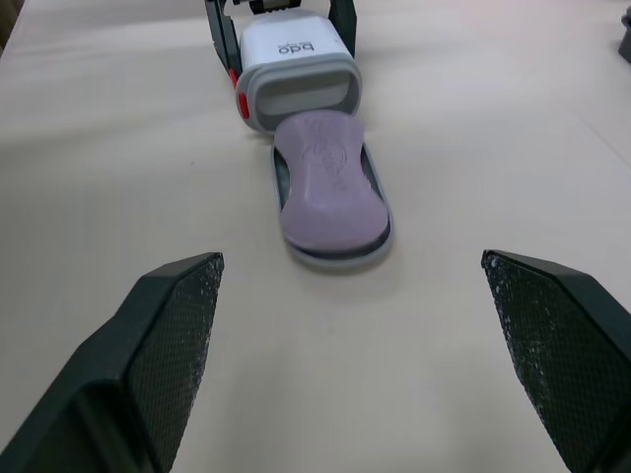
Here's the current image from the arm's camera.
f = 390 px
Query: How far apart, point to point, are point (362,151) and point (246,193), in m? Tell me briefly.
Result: Close to 0.071 meters.
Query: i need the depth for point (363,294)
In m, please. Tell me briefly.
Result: Estimated at 0.171 meters.
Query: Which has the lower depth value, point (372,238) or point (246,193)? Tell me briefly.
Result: Point (372,238), it seems.
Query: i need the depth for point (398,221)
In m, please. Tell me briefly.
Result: 0.202 meters.
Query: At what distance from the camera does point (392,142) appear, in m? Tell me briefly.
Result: That's 0.249 meters.
